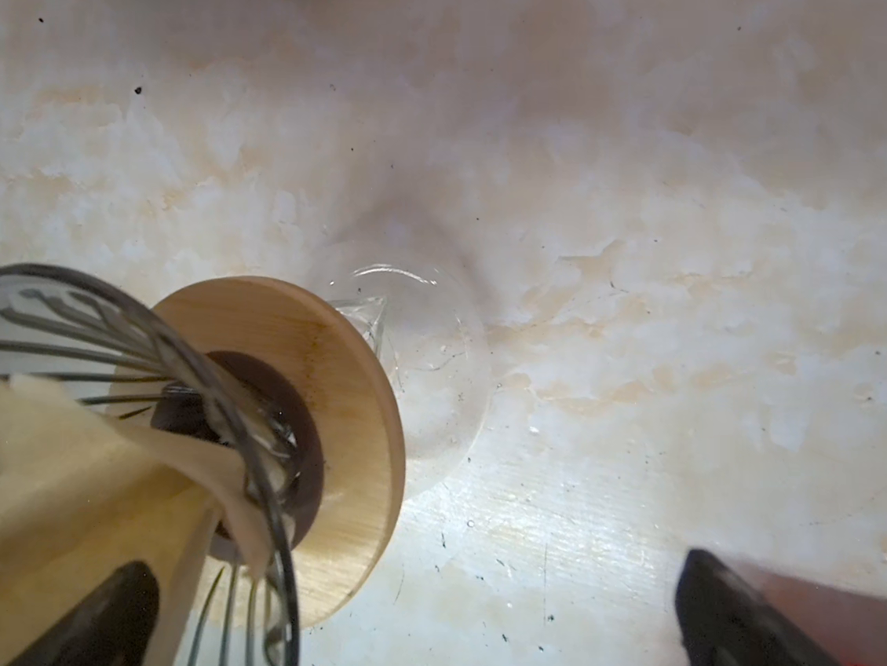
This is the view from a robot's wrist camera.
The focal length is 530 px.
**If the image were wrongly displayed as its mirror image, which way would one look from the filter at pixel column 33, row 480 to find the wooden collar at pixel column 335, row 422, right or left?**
left

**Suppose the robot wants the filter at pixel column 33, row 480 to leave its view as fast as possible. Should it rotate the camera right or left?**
right

